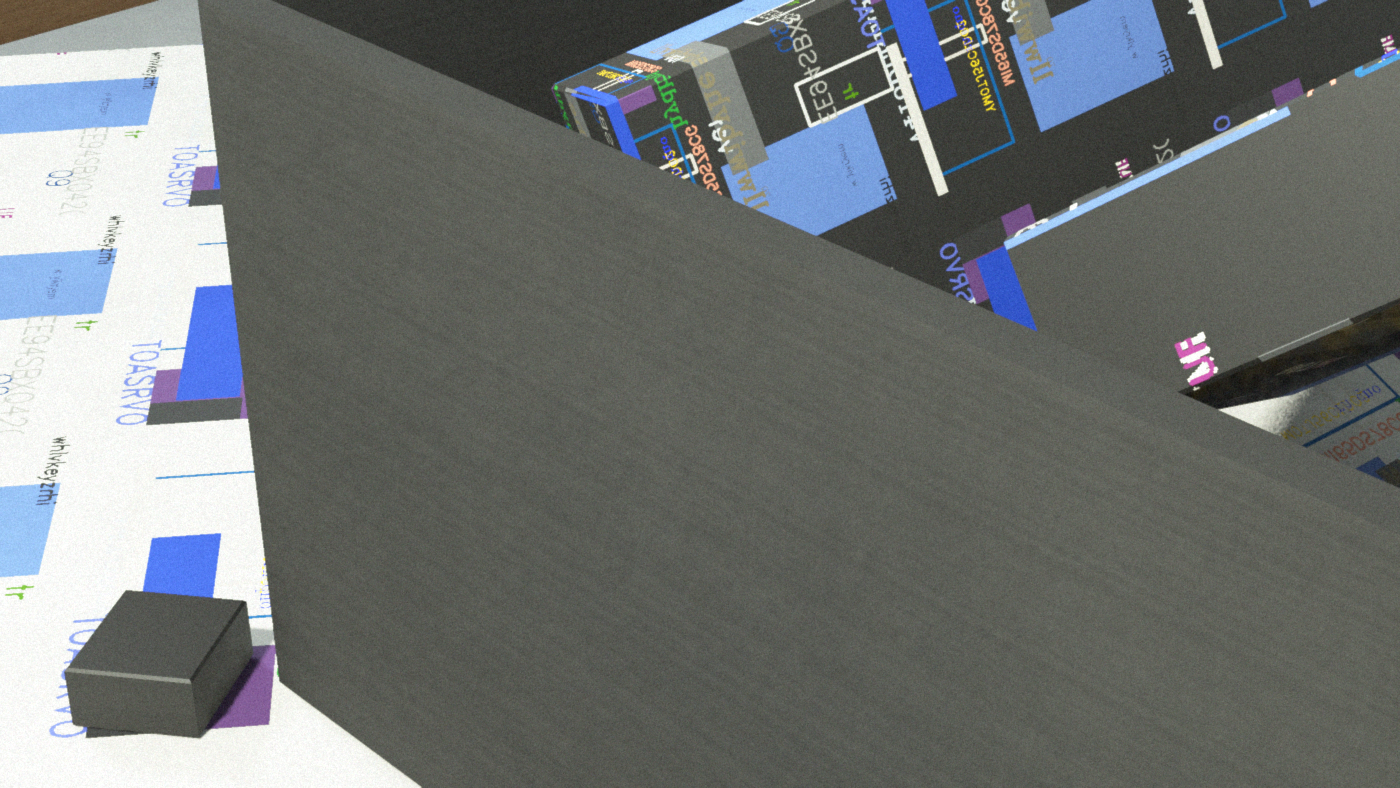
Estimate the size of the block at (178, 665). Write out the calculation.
True size ≈ 3.9 cm
Edges: (75, 656), (241, 671)
Size in pixels = √((241 - 75)² + (671 - 656)²) = 167 px
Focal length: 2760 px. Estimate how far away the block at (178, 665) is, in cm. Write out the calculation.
Distance from the camera = focal length · true size / size in pixels = 2760 · 3.9 / 167 = 64.5 cm
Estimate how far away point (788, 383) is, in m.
0.46
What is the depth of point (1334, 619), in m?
0.38
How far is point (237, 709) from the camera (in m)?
0.65
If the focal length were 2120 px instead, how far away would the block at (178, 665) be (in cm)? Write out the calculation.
Distance from the camera = focal length · true size / size in pixels = 2120 · 3.9 / 167 = 49.5 cm
